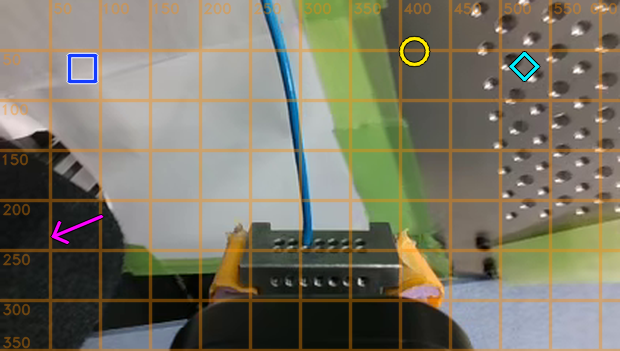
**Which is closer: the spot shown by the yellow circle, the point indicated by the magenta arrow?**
The spot shown by the yellow circle.

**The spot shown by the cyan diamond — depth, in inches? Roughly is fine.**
8 inches.

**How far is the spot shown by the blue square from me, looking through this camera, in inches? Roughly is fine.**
12 inches.

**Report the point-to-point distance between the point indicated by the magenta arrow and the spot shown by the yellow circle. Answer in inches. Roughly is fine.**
13 inches.

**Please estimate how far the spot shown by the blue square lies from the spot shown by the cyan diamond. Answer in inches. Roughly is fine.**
11 inches.

